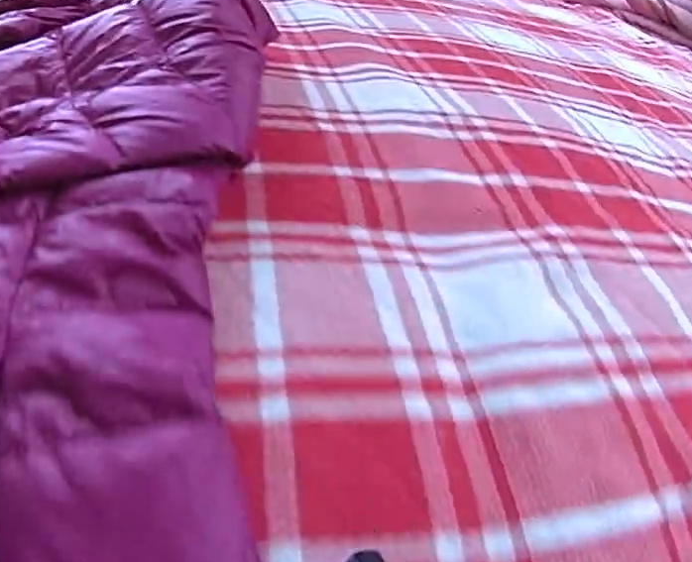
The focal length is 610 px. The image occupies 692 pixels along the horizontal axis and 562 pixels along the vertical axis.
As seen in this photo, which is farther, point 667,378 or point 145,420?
point 667,378

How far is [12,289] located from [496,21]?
527mm

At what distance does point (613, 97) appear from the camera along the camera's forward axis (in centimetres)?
43.1

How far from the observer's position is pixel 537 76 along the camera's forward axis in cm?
42.0

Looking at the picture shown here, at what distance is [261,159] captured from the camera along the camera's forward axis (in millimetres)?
248

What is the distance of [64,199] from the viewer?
17.8 centimetres

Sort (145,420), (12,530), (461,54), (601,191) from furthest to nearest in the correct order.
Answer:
1. (461,54)
2. (601,191)
3. (145,420)
4. (12,530)

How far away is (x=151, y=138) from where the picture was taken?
20.2cm

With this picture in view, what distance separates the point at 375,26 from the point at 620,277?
0.982ft

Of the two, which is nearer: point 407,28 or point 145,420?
point 145,420

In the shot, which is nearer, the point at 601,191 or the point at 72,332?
the point at 72,332

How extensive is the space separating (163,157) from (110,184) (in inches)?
0.92

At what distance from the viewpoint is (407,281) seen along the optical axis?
0.198 meters

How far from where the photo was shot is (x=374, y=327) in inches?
6.97

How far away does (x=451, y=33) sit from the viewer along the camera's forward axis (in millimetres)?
466

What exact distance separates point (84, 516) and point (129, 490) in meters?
0.011

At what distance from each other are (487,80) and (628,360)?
0.247 metres

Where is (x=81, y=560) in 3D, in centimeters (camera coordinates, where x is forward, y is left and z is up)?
(9.9, 4.9, -5.3)

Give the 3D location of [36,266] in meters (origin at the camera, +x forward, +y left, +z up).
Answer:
(0.154, 0.085, 0.006)

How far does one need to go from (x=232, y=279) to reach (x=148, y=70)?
4.44 inches

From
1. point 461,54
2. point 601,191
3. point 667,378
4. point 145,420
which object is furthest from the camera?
point 461,54

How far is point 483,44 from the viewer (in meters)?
0.457

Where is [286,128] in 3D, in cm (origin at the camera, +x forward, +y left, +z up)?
(27.5, 2.4, 7.0)
